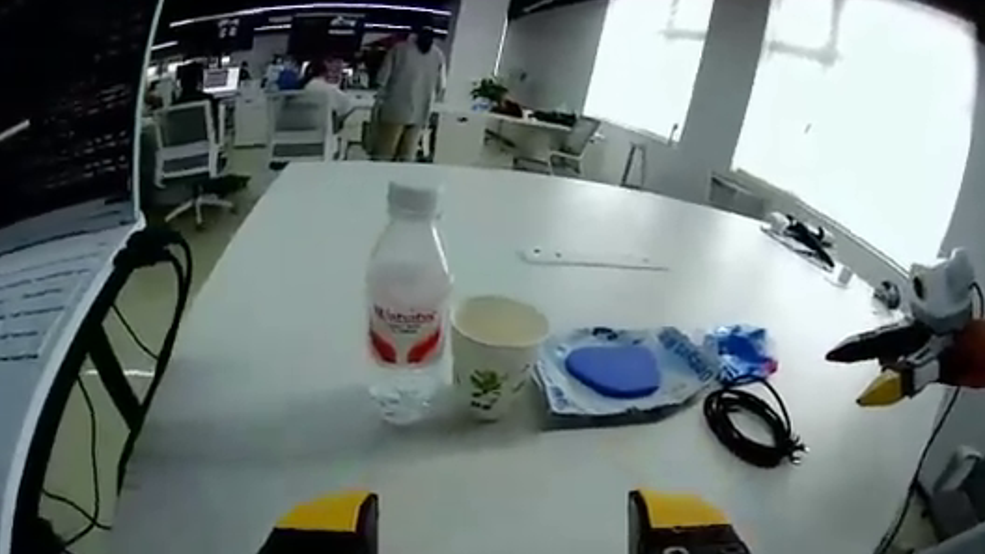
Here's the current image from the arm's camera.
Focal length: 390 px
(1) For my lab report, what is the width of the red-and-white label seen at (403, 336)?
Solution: 4.7 cm.
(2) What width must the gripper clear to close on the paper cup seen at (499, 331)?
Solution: 5.7 cm.
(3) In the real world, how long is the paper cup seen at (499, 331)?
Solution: 9.5 cm.
